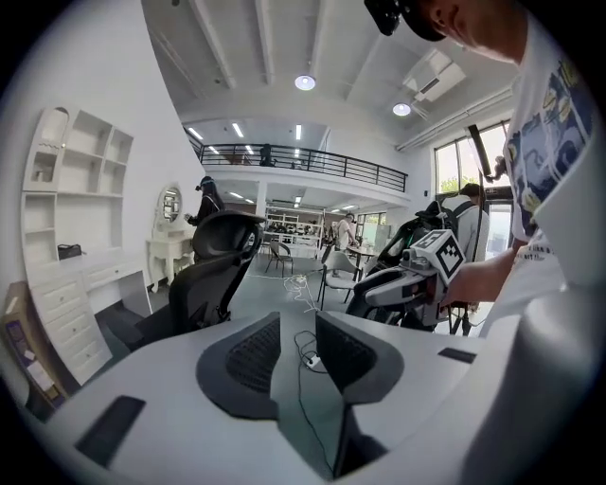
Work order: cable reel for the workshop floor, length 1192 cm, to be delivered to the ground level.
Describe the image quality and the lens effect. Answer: Fisheye view with dark corners, slightly soft, brightly lit.
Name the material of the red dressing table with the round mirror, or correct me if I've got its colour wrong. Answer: The dressing table is white, not red.
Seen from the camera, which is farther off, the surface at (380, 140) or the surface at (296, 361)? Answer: surface at (380, 140)
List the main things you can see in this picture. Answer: There are office chairs, a white desk with shelves, a dressing table with a mirror, a balcony with a railing, several people, ceiling lights and a hand-held device with a black-and-white marker.
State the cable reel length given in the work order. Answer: The work order gives a cable reel length of 1192 cm.
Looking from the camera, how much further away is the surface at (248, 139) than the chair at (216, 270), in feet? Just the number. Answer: 18.3
